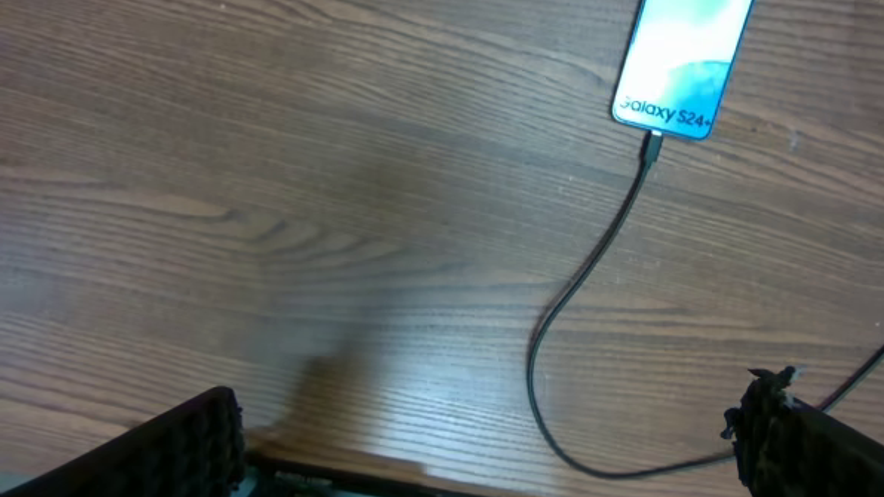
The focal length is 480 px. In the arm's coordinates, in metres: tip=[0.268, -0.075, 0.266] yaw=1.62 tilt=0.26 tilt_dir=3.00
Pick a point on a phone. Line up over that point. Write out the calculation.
Phone: pixel (697, 6)
Spot straight below the gripper: (456, 216)
Offset right in the picture ~ 0.167 m
Offset up in the picture ~ 0.150 m
Picture right, in the arm's axes = (cos(yaw), sin(yaw)) = (cos(1.62), sin(1.62)) = (-0.049, 0.999)
Picture up, in the arm's axes = (-sin(yaw), cos(yaw)) = (-0.999, -0.049)
Move = offset right * picture right + offset up * picture up = 0.167 * (-0.049, 0.999) + 0.150 * (-0.999, -0.049) = (-0.158, 0.159) m
New position = tip + move = (0.268, -0.075) + (-0.158, 0.159) = (0.110, 0.084) m
Distance to move = sqrt((-0.158)**2 + 0.159**2) = 0.224 m
Lined up before moving (within 0.02 m)? 0.224 >= 0.02, so no
